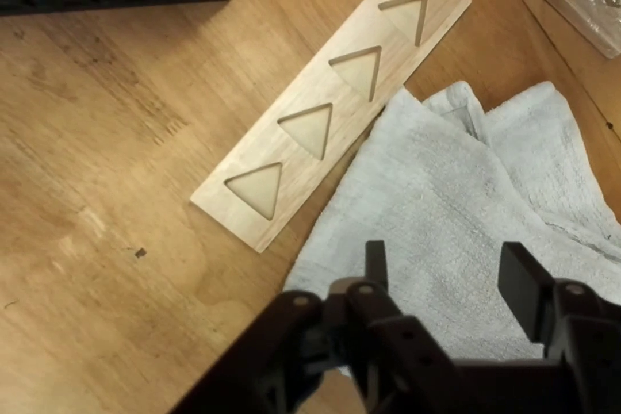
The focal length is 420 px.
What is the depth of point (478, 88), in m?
0.298
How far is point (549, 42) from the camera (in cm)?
30.9
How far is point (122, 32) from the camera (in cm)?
24.4
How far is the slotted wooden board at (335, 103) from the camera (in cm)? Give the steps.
Physical span ≈ 5.2 cm
Endpoints: (299, 73), (365, 129)
Apparent span = √((365 - 299)² + (129 - 73)²) = 87 px
Depth = focal length · physical span / apparent span = 420 · 5.2 / 87 = 25.1 cm
